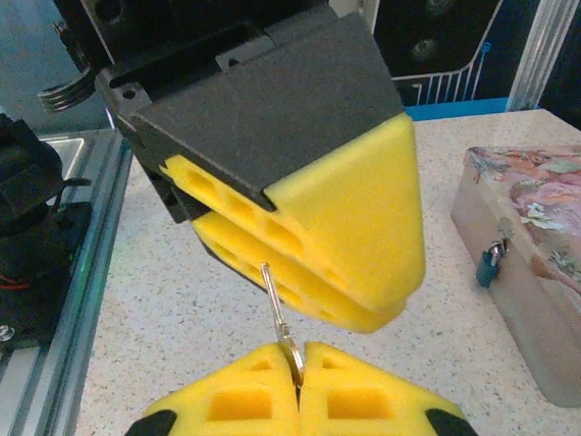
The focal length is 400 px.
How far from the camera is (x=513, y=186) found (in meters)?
0.372

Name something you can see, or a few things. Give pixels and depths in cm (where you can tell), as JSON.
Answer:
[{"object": "pink tin", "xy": [562, 275], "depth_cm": 28.3}, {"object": "key", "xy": [279, 317]}, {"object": "padlock", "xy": [489, 265], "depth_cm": 35.9}]

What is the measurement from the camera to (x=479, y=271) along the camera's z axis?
1.224 ft

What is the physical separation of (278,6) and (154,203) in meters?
0.435

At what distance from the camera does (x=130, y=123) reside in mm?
91

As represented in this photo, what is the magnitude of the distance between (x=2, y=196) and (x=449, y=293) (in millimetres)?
398

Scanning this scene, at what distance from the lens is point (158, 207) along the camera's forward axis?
0.499 meters

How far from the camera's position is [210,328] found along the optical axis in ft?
1.171

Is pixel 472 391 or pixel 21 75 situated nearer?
pixel 472 391

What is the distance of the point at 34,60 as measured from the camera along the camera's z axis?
57.6 cm

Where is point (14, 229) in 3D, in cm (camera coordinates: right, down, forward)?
(-24.5, 1.0, 35.3)

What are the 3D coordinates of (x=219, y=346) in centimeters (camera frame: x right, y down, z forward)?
(-6.1, 11.1, 34.2)

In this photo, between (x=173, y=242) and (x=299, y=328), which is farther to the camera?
(x=173, y=242)

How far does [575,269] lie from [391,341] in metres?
0.150

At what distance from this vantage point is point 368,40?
3.63 inches

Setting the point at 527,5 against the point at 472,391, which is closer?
the point at 472,391

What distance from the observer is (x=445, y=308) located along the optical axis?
1.211 ft

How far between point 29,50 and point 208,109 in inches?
25.12
